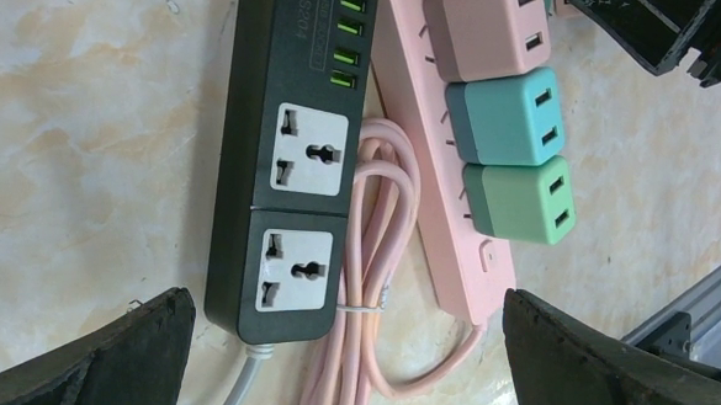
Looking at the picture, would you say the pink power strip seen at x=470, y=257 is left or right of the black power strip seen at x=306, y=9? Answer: right
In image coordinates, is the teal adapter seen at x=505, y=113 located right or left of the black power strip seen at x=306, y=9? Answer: right
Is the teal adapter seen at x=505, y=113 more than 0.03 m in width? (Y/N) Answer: Y
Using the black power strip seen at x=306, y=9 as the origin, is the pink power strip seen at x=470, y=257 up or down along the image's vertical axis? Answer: down
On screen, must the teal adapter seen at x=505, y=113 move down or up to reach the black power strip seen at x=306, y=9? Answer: up
